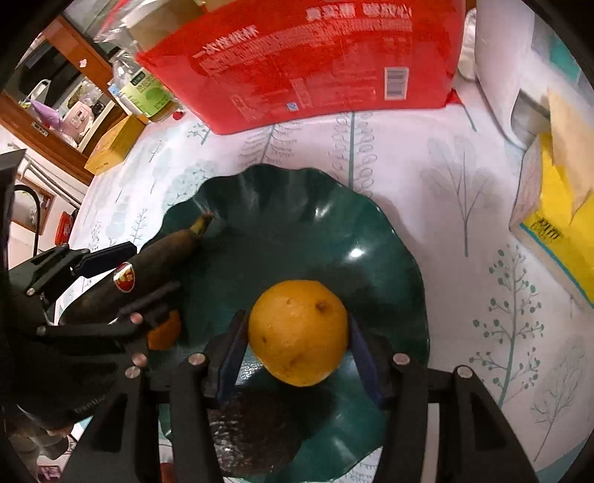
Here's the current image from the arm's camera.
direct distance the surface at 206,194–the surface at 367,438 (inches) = 8
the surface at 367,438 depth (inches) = 4
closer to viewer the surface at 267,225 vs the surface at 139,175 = surface at 267,225
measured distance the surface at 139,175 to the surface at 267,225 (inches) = 11
